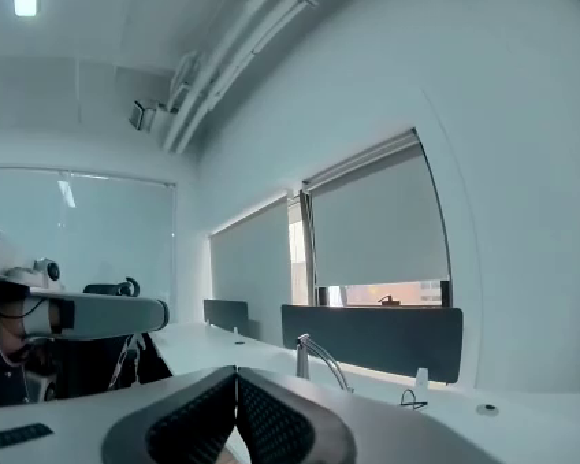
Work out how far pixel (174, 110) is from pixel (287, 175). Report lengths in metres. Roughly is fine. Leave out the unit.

1.8

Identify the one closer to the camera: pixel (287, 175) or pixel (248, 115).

pixel (287, 175)

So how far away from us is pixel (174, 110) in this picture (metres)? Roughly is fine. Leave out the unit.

2.0

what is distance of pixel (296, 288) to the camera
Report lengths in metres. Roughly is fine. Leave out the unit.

1.3

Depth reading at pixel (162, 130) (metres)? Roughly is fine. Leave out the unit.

2.2

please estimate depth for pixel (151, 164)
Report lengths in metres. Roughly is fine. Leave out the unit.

2.1

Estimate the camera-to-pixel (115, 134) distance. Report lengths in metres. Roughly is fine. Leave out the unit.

1.8

